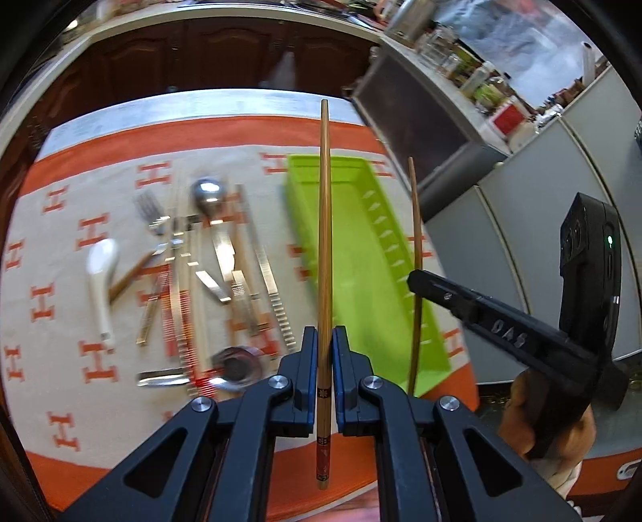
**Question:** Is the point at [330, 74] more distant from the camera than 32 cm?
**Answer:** yes

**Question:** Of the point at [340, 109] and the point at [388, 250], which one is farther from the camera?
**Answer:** point at [340, 109]

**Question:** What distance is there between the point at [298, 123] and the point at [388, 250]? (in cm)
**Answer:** 26

